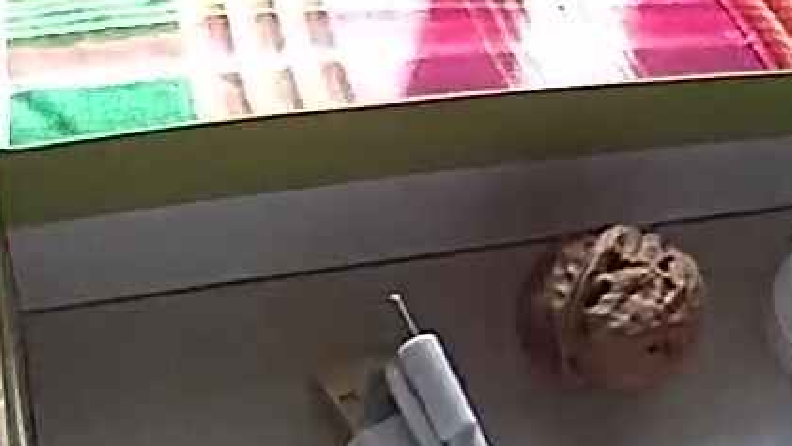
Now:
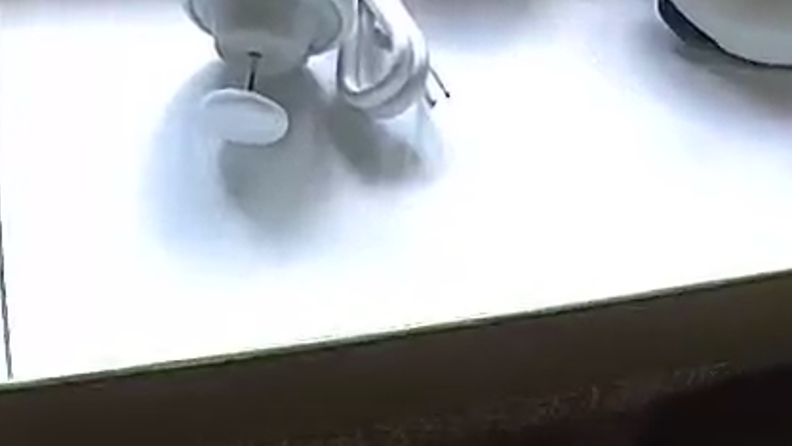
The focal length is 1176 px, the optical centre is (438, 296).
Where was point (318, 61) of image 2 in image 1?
out of view
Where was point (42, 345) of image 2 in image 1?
out of view
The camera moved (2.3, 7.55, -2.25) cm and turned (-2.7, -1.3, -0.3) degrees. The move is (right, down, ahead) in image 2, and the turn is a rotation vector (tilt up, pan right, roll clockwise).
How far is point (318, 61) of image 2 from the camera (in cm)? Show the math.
In image 1: out of view, so can't triangulate
Depth by eye ≈ 17.7 cm
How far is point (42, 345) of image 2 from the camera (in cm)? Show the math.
In image 1: out of view, so can't triangulate
Depth by eye ≈ 14.0 cm
